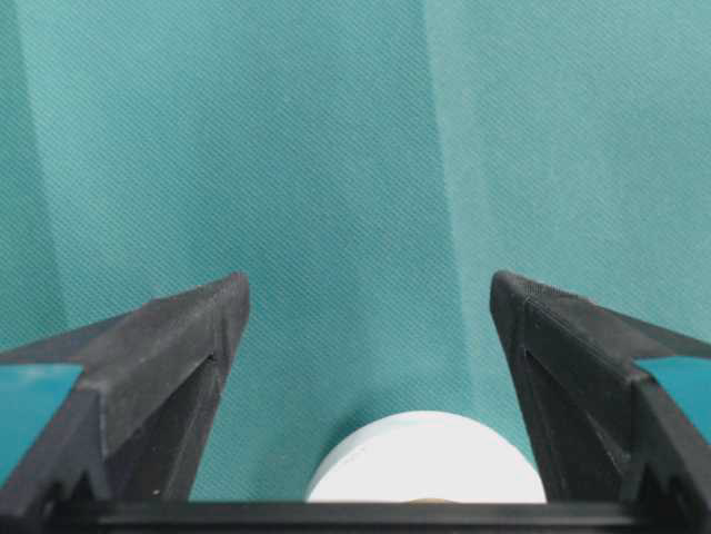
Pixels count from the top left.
1. Depth reading at the white tape located at x=428, y=461?
19.1 cm
2. does the spot at x=506, y=267 sit closer to the lens than the spot at x=58, y=408 does
(Y/N)
N
3. What distance separates the spot at x=529, y=38 from the camera?
20.6 cm
4. Distance of the spot at x=692, y=129 from the lens?
20.6 cm
5. Please determine how far apart the spot at x=691, y=267 and the white tape located at x=428, y=461 are.
9.6 cm
6. What distance separates the spot at x=529, y=38 from the spot at x=506, y=267?
6.7 cm
7. Would you say the spot at x=250, y=385 lies more than 40 cm from where the camera is? (Y/N)
N
